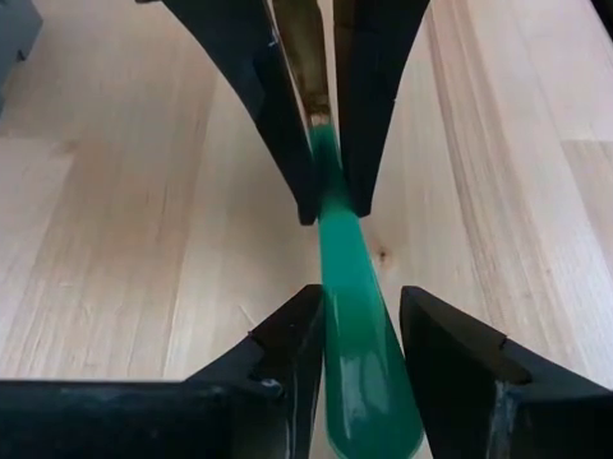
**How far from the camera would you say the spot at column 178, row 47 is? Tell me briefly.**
About 19.2 cm from the camera.

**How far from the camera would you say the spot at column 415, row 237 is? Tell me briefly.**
About 14.8 cm from the camera.

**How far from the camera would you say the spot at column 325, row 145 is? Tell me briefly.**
About 13.7 cm from the camera.

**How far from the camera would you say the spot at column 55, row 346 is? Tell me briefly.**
About 12.4 cm from the camera.

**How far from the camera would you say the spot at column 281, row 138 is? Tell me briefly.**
About 11.1 cm from the camera.

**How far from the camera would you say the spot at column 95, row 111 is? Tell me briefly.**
About 17.1 cm from the camera.

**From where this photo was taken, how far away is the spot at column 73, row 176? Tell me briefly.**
Roughly 15.4 cm from the viewpoint.

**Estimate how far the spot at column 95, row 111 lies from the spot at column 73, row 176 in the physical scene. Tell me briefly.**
Just about 3.3 cm.

